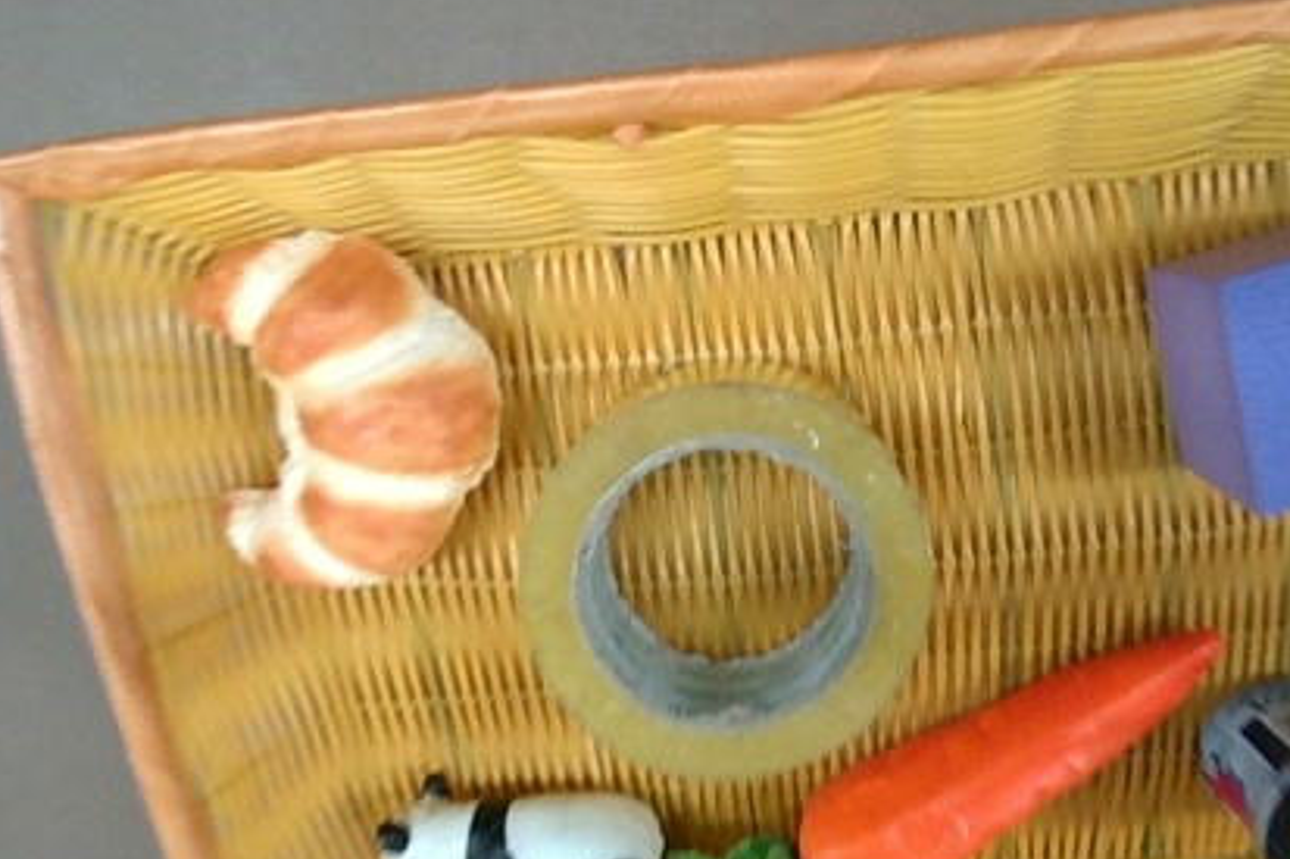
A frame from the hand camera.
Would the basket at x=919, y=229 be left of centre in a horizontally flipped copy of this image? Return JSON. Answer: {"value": "yes"}
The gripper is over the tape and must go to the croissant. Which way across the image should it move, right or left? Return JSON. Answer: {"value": "left"}
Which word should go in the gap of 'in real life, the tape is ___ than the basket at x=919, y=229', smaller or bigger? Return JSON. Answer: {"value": "smaller"}
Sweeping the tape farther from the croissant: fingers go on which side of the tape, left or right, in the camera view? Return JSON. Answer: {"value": "left"}
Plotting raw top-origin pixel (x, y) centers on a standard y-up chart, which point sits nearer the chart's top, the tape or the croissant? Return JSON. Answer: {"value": "the tape"}
